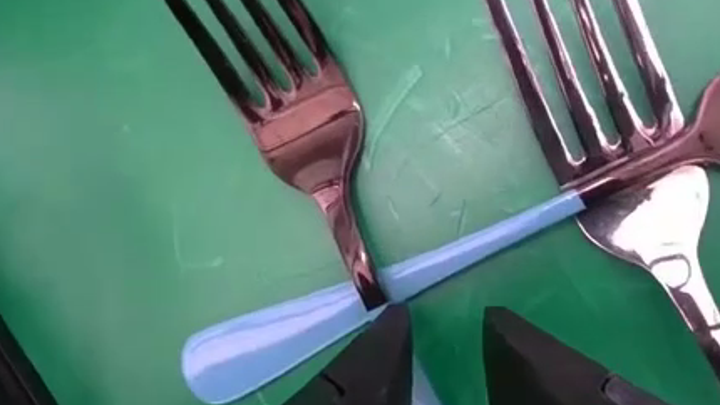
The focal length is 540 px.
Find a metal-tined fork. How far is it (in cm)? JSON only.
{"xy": [303, 114], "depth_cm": 11.0}
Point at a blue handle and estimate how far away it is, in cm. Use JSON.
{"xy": [248, 348], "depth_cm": 11.9}
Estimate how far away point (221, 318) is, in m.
0.12
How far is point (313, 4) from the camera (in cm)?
11.2
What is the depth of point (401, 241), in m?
0.11
